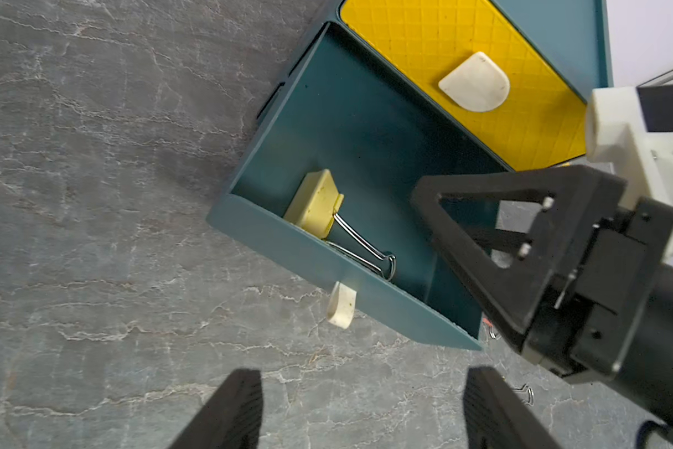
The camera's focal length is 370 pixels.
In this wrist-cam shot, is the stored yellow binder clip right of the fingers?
no
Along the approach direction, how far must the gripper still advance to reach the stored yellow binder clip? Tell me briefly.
6.3 inches or so.
